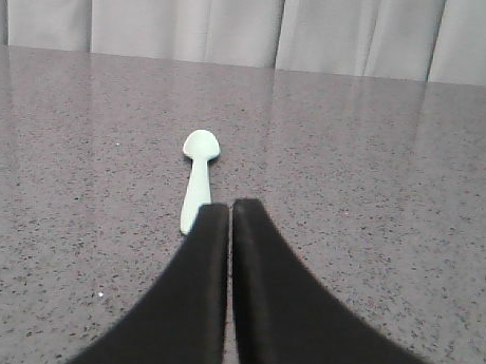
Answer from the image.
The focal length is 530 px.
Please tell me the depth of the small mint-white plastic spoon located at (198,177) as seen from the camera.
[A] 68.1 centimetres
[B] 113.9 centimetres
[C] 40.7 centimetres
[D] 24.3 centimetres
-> C
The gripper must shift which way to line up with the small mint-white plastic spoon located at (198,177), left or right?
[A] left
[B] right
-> A
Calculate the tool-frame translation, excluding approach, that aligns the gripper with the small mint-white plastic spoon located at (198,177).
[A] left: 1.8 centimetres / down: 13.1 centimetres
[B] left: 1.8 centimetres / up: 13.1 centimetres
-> A
